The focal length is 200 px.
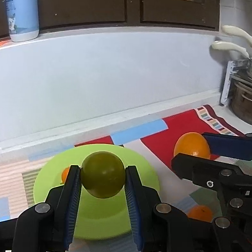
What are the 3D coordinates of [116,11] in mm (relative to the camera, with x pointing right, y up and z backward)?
(-17, 268, -410)

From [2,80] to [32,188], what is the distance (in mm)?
208

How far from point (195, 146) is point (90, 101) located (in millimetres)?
303

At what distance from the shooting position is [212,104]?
2.075 ft

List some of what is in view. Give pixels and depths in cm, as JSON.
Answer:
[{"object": "round green fruit", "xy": [102, 174], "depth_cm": 10.8}, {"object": "lime-green plate", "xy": [147, 173], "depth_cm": 35.5}]

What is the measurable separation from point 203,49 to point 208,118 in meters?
0.202

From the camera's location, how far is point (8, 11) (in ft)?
0.846

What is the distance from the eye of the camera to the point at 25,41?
0.298m

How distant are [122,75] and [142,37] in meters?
0.097

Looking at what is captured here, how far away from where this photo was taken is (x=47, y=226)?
6.9cm

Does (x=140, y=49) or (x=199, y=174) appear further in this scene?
(x=140, y=49)

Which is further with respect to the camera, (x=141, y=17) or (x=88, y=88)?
(x=141, y=17)

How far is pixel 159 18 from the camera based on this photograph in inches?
18.68

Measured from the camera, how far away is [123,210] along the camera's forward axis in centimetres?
29.7

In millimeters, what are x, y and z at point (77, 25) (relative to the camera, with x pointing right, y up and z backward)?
(-103, 220, -383)

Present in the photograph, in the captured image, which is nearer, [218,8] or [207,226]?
[207,226]

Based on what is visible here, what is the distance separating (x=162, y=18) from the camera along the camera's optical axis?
0.478 metres

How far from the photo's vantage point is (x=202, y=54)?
1.719 feet
